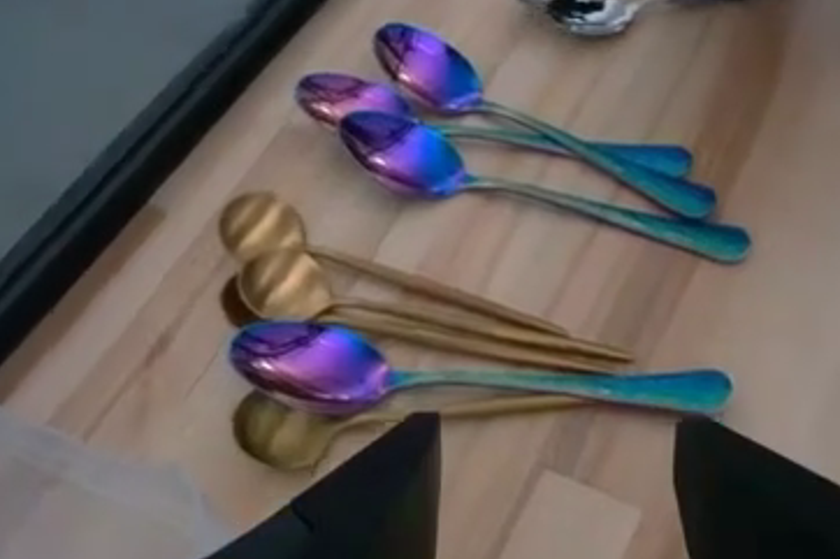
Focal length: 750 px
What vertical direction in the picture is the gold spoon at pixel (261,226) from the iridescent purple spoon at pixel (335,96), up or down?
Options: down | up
down

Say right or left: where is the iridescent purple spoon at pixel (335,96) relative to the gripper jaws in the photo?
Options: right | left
left

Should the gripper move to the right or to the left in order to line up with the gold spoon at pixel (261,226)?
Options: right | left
left

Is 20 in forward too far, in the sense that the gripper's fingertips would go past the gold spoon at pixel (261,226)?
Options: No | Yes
Yes

